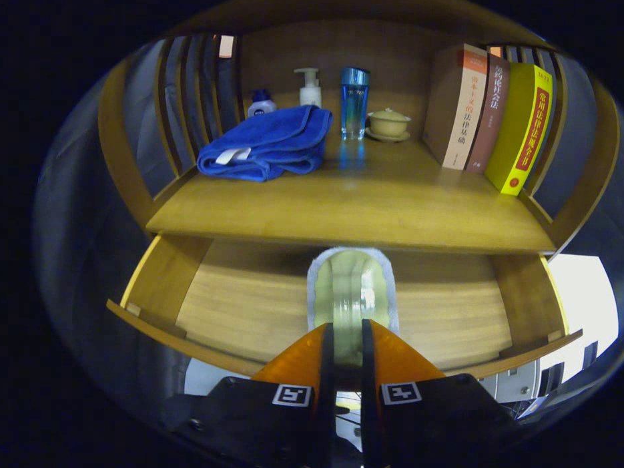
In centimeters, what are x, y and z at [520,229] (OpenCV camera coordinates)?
(25.1, -1.0, 17.6)

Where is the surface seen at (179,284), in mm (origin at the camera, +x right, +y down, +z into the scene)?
(-215, 88, 295)

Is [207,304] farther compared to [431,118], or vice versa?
[431,118]

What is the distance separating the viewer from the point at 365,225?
205mm

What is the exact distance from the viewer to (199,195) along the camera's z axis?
281 mm

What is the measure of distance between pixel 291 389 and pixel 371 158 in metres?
0.349

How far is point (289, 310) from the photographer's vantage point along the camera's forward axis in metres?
0.277

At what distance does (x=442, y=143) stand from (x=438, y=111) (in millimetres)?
85

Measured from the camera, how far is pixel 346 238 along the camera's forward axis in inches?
7.68

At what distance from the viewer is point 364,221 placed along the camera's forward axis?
0.210m

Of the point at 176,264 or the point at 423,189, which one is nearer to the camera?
the point at 423,189

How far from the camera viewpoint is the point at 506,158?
0.207m

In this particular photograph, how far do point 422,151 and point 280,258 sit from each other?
1.117ft

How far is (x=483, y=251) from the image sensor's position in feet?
0.559

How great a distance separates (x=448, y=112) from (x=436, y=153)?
10.0 centimetres

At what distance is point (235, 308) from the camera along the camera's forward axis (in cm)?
28.8

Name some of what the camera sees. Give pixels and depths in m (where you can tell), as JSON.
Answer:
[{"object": "white pump bottle", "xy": [309, 87], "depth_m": 0.346}, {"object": "wooden countertop", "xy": [352, 207], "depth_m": 0.227}, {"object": "small lidded cup", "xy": [389, 123], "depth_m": 0.336}, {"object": "folded blue towel", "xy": [265, 144], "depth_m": 0.267}, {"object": "small white bottle", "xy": [260, 103], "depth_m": 0.377}, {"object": "pale green sponge", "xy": [350, 291]}]

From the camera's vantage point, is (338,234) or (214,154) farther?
(214,154)
